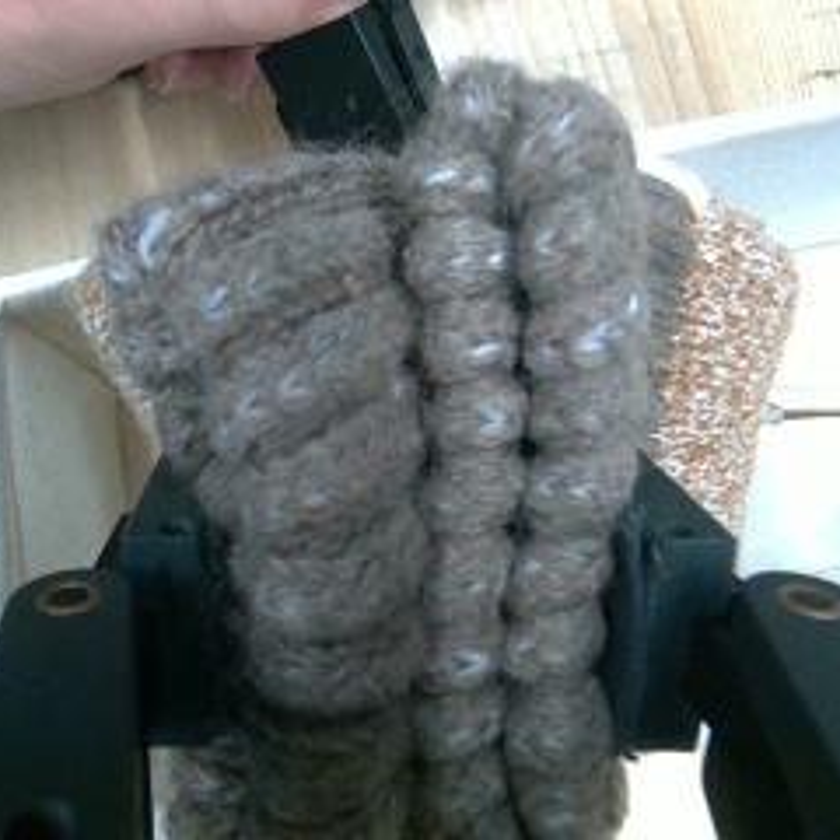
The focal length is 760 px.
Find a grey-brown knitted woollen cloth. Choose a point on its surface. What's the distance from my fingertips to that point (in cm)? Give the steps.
Where the fingertips would meet: pixel (384, 463), depth ≈ 11.2 cm
Grey-brown knitted woollen cloth: pixel (383, 344), depth ≈ 7.7 cm
Ahead = object depth − fingertip depth = 7.7 − 11.2 = -3.5 cm
Right of the fingertips ≈ -0.3 cm
Down from the fingertips ≈ -1.4 cm
Distance = √(ahead² + right² + down²) = √((-3.5)² + (-0.3)² + (-1.4)²) = 3.8 cm
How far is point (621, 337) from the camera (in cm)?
7.6
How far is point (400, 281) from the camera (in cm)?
8.0
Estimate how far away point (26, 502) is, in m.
0.14
